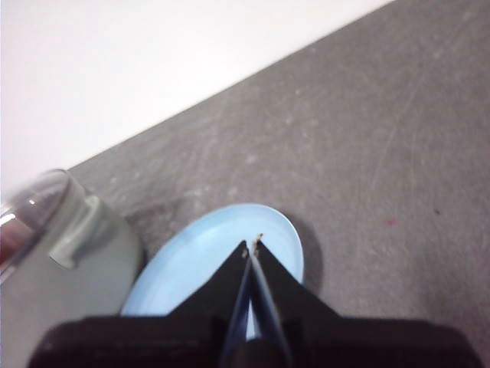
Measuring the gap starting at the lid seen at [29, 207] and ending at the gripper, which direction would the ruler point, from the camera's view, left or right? right
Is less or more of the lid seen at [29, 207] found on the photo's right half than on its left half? less
